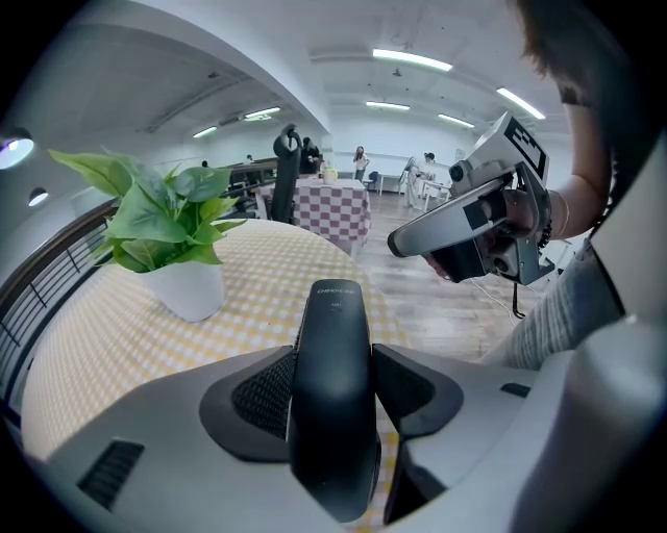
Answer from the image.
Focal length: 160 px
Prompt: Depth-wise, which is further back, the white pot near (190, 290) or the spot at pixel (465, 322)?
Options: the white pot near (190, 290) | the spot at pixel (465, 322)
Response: the spot at pixel (465, 322)

